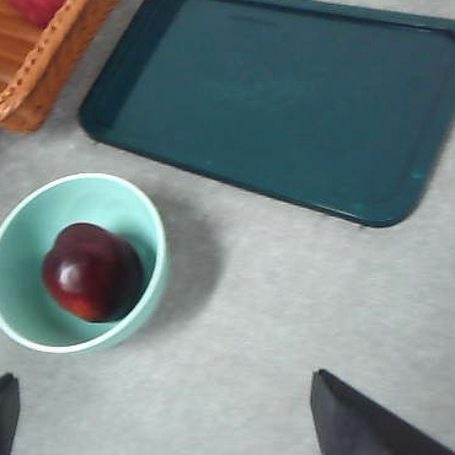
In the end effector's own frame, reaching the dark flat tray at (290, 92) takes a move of 9.2 cm right, 3.7 cm up and 31.6 cm forward.
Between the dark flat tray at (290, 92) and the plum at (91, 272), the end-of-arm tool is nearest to the plum.
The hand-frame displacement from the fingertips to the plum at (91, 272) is 4.4 cm left, 5.5 cm down and 19.8 cm forward.
